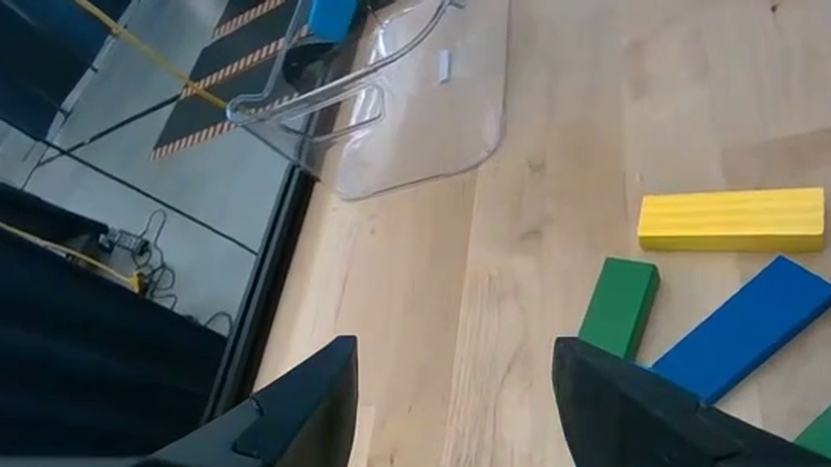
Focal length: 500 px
1. Compute the up-down displacement of the yellow block at (756,221) from the gripper's pointing axis in the gripper frame. Report lengths in centimeters. Reply in plain English.
0.6 centimeters up in the wrist view.
2. From the camera, how far is the green bar at (625,293), in centimeters? Reply in plain English.
Maybe 23.2 centimeters.
3. The yellow block at (756,221): how far in front of the fingers, along the direction the hand points, in centimeters? Reply in plain English.
Around 11.5 centimeters forward.
